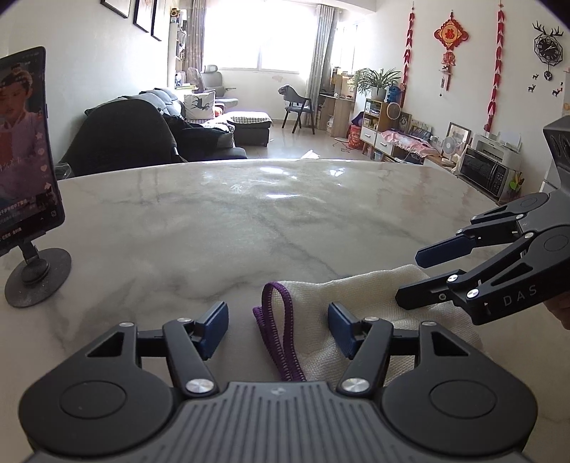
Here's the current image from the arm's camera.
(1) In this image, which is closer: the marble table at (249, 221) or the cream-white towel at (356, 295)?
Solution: the cream-white towel
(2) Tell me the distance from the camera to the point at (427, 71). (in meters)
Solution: about 2.20 metres
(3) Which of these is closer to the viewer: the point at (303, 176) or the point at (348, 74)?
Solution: the point at (303, 176)
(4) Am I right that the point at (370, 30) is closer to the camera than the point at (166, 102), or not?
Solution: no
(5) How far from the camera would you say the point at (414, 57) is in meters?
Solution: about 2.31 metres
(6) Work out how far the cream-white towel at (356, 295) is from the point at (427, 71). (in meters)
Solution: about 3.34 metres
